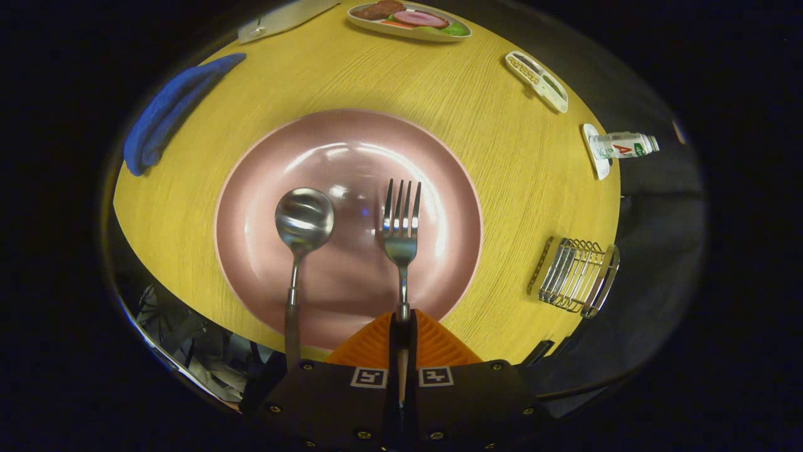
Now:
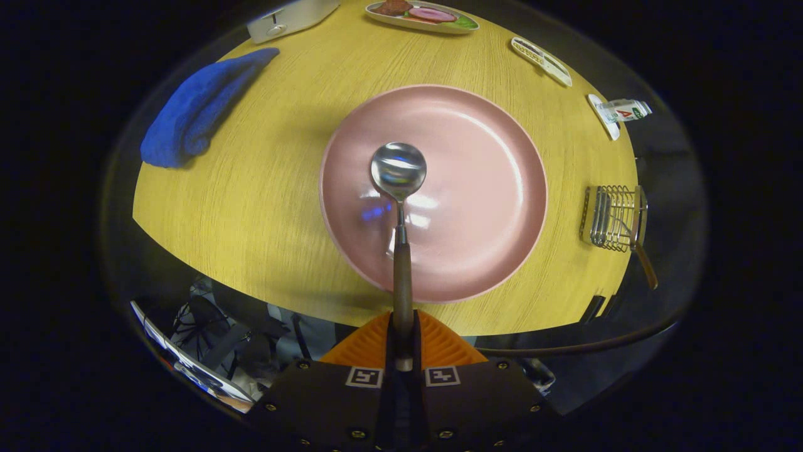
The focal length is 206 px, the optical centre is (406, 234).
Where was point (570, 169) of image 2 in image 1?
[532, 215]
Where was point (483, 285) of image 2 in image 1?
hidden
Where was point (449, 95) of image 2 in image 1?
[375, 120]
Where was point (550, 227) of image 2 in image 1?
[487, 283]
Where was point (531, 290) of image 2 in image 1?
hidden
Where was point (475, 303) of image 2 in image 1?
hidden
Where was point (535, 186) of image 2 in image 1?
[467, 242]
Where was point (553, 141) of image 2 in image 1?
[518, 181]
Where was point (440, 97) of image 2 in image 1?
[364, 123]
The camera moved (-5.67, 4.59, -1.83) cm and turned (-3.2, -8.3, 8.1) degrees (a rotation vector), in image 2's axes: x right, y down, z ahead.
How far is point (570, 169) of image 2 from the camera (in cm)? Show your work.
In image 1: (532, 215)
Lens distortion: too large to triangulate
Estimated depth ≈ 21.5 cm
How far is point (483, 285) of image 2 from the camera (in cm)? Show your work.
In image 1: hidden, so can't triangulate
Estimated depth ≈ 17.1 cm
